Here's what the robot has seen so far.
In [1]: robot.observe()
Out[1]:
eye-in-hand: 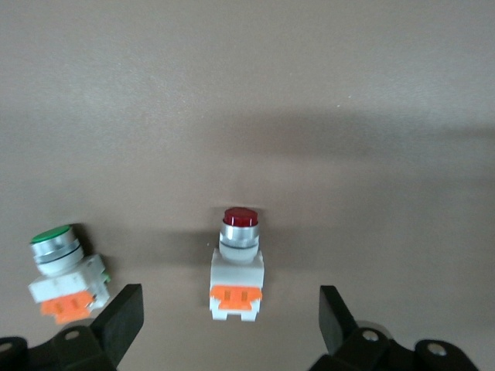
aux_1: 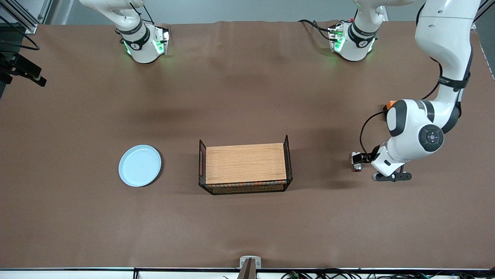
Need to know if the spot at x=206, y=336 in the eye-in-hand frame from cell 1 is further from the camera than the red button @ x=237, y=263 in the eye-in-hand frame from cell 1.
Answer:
yes
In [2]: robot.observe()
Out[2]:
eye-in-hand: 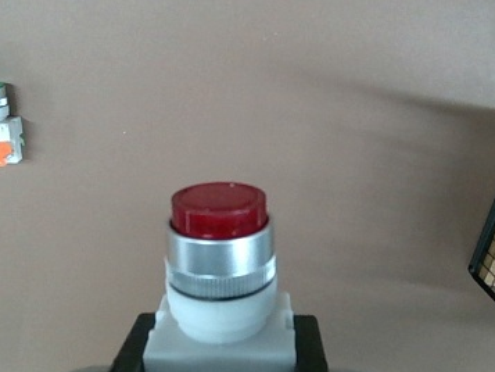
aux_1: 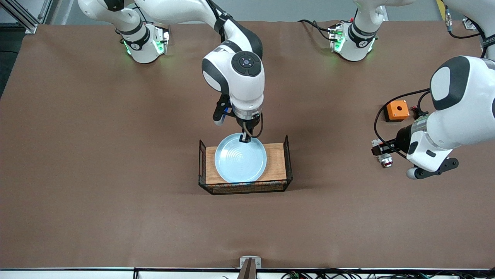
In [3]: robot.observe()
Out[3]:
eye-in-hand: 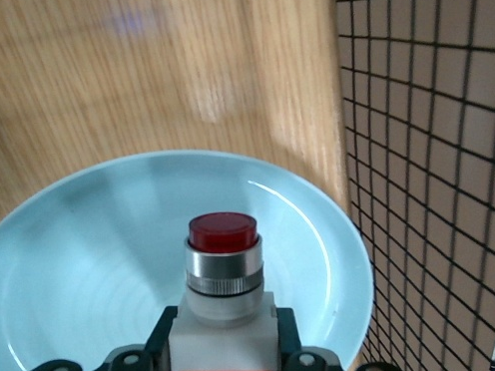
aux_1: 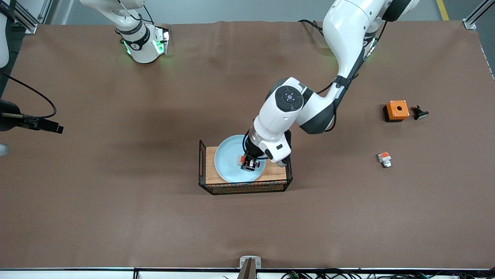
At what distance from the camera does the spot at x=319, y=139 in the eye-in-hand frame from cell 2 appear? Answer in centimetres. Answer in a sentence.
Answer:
The spot at x=319, y=139 in the eye-in-hand frame from cell 2 sits about 45.9 centimetres away.
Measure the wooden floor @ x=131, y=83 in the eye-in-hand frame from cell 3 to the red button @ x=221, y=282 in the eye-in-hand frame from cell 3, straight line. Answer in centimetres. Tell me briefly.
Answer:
Approximately 8.1 centimetres.
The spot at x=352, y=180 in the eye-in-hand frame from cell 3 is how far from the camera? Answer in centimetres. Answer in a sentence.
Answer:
I'd say 18.3 centimetres.
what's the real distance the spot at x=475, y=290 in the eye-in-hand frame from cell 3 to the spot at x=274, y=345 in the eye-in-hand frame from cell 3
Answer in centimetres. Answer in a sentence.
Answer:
They're about 6.8 centimetres apart.
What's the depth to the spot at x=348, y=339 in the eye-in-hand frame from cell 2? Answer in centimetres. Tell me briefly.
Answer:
52.8 centimetres or so.
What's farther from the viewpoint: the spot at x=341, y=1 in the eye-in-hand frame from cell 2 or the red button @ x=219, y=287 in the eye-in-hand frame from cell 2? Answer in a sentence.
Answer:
The more distant is the spot at x=341, y=1 in the eye-in-hand frame from cell 2.
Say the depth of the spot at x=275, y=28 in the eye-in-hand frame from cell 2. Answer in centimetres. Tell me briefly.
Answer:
Roughly 42.6 centimetres from the viewpoint.
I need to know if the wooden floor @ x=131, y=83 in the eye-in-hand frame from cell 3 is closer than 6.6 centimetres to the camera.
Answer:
no
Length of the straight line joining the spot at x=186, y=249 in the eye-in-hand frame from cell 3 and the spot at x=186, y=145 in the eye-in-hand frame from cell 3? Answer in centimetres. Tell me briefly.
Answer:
approx 5.0 centimetres
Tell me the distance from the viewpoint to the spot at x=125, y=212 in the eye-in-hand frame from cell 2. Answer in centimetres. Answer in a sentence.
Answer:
The camera is 47.1 centimetres from the spot at x=125, y=212 in the eye-in-hand frame from cell 2.
